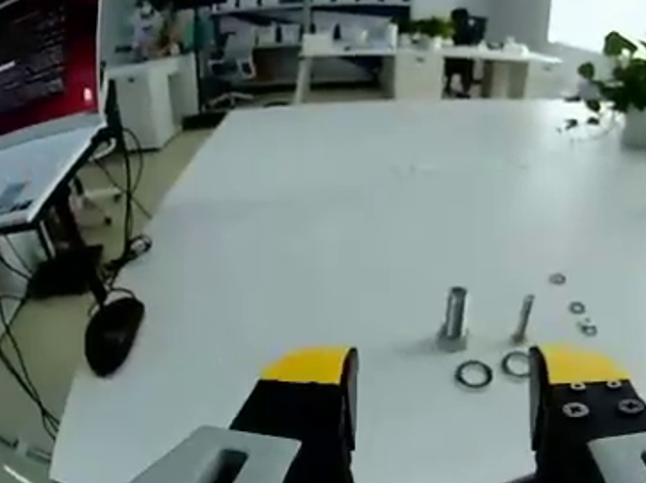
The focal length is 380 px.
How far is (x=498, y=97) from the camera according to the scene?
3.274 m

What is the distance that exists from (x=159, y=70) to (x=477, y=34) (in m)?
3.144

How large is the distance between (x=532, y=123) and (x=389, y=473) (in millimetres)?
1040

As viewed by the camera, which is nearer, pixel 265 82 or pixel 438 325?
pixel 438 325

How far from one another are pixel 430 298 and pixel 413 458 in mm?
199

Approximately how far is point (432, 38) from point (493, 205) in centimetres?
307.3

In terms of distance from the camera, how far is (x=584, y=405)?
68 mm

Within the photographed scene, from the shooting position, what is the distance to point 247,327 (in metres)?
0.409

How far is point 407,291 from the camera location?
0.433 meters

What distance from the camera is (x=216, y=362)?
1.213ft

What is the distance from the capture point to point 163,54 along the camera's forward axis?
3.755 m

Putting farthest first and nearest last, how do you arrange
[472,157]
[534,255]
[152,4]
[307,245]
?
[152,4]
[472,157]
[307,245]
[534,255]

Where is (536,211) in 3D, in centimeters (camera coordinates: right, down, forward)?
(34.3, -4.3, 54.2)

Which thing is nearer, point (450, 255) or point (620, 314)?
point (620, 314)

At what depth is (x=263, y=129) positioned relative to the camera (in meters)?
1.015

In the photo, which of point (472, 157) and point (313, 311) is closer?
point (313, 311)

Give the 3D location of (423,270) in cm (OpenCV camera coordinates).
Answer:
(12.4, 3.7, 46.0)

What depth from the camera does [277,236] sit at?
559mm

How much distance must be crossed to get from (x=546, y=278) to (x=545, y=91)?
3.333m

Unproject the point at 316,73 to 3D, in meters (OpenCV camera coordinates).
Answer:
(-0.177, -2.303, 4.945)

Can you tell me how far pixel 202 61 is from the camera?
368.7cm

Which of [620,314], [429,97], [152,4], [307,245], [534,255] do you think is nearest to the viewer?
[620,314]

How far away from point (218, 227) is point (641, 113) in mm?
1063
